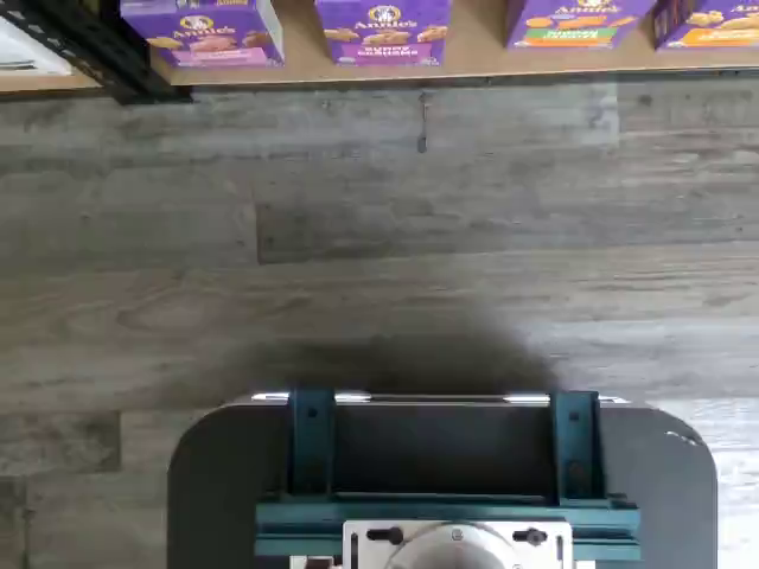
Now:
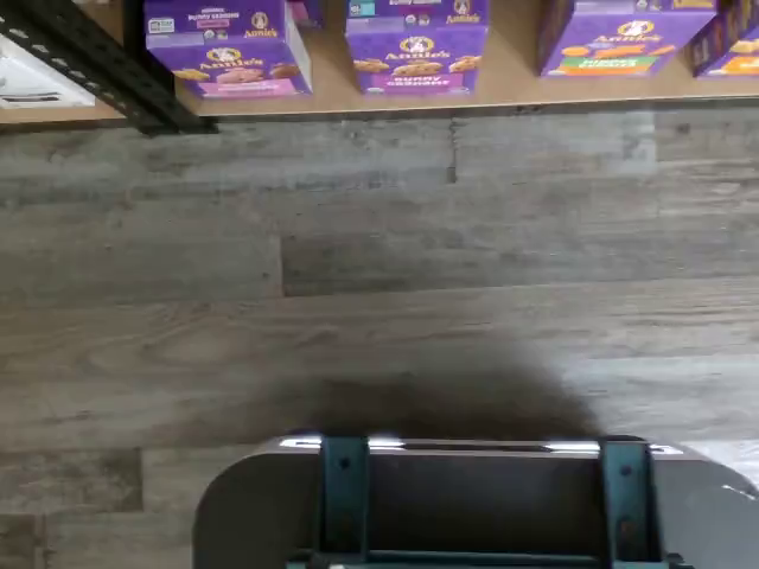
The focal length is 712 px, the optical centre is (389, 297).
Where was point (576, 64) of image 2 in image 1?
[541, 35]
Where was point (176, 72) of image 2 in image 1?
[150, 40]
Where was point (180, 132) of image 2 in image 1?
[156, 101]
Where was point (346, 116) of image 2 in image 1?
[319, 86]
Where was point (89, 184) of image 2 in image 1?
[66, 153]
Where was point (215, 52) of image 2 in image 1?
[187, 20]
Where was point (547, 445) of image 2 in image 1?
[504, 397]
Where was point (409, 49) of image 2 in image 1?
[377, 18]
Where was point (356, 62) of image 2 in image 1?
[327, 31]
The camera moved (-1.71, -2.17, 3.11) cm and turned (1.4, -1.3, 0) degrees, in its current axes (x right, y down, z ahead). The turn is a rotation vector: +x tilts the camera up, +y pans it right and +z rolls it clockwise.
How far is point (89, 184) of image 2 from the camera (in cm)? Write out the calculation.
In image 1: (66, 153)
Lens distortion: small
Corrected for the turn = (66, 153) rotated by (-1.4, 1.3, 0) degrees = (87, 172)
Disparity in y = 172 - 184 = -12 px
Pixels from centre = 172 - 297 = -125 px
Depth = (focal length · move down - pixels from centre · move ahead) / disparity = (712 · (-2.17) - (-125) · 3.11) / (-12) = (-1545.04 - (-388.75)) / (-12) = -1156.29 / (-12) = 96.4 cm
